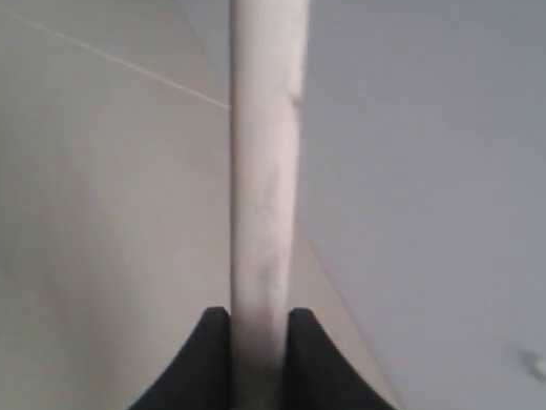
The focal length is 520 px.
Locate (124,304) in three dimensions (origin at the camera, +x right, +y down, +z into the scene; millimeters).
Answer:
(-108, 72, 374)

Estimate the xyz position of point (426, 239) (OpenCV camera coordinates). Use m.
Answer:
(0.142, 0.032, 0.486)

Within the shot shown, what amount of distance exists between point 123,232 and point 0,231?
0.322ft

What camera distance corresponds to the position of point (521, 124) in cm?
42.7

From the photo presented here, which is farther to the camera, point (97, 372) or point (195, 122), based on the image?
point (195, 122)

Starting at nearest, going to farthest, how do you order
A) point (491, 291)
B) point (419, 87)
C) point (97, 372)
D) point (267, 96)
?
point (267, 96)
point (97, 372)
point (491, 291)
point (419, 87)

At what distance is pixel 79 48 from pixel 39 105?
6.56 inches

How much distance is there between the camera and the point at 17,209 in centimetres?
37.8

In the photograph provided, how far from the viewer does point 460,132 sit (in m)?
0.472

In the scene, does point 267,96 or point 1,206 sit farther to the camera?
point 1,206

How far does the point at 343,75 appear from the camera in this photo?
0.605m

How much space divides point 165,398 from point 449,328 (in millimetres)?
421

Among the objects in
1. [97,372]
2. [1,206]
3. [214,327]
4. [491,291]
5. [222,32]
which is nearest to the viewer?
[214,327]

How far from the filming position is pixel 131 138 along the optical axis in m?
0.549

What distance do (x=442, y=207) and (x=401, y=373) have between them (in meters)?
0.158

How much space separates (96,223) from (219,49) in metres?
0.512

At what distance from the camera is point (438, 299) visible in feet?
1.537

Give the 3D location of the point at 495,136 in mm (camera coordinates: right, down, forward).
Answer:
(186, -58, 444)

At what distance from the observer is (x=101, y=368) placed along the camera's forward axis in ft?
1.062

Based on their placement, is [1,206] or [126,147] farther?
[126,147]

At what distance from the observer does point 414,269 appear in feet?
1.618

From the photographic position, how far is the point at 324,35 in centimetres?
64.3

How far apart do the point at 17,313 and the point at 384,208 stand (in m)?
0.351
